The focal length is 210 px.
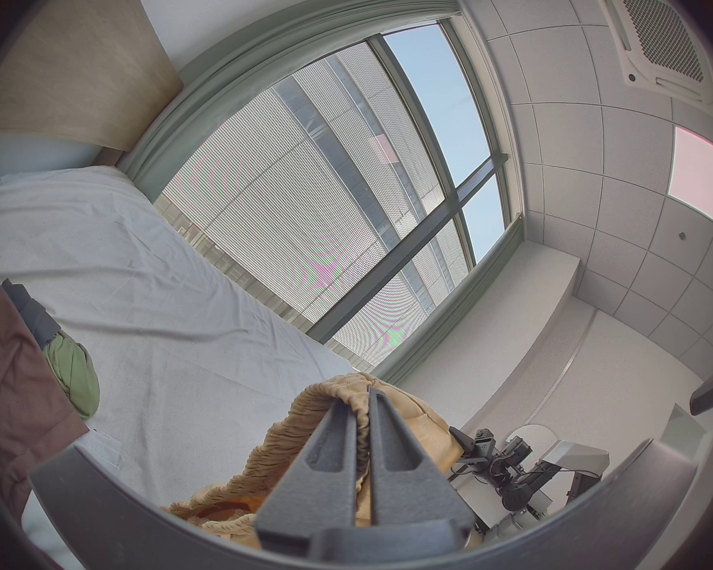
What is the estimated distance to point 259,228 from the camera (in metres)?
1.11

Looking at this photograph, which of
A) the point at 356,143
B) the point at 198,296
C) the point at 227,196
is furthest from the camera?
the point at 356,143

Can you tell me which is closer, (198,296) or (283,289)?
(198,296)

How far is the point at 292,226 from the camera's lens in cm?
120.5

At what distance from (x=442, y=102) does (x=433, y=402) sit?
2684 millimetres

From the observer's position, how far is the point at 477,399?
1583mm

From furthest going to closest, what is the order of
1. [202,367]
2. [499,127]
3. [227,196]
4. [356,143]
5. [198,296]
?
[499,127] → [356,143] → [227,196] → [198,296] → [202,367]

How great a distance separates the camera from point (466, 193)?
1.64 metres

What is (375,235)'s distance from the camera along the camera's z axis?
1.52 m

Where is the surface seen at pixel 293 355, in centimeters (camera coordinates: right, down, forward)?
(-30.8, 34.1, 96.6)

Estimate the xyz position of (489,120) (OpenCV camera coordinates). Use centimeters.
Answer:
(133.3, -165.5, 152.1)

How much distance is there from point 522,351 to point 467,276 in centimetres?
94.0

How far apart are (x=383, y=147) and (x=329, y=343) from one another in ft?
4.88

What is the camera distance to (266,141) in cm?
93.2

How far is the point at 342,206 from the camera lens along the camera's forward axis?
130.9 cm

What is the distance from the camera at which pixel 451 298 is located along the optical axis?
1.94m

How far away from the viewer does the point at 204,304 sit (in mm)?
639

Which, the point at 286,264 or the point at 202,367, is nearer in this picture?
the point at 202,367

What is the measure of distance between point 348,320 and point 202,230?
1114mm

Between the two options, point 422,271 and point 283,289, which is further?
point 422,271

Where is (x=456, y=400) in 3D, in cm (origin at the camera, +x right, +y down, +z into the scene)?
(92.5, 107.3, 167.6)

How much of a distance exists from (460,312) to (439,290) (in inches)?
14.07

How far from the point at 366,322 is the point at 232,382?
1282 millimetres
